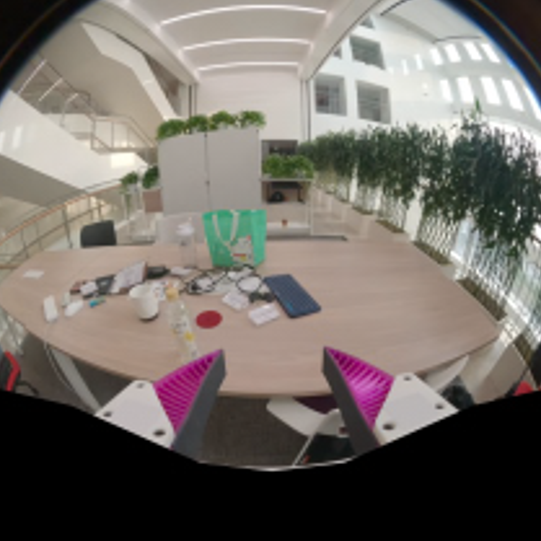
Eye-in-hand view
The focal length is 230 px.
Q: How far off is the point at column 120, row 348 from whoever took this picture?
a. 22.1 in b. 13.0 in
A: a.
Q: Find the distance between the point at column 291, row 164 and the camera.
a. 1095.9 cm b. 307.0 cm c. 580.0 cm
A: b.
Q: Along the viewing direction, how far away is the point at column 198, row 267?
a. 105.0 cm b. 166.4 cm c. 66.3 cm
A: a.
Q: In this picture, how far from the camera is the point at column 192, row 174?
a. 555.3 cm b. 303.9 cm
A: b.
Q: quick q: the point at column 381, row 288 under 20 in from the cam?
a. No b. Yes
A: a.
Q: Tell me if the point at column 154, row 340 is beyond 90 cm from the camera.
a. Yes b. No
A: b.
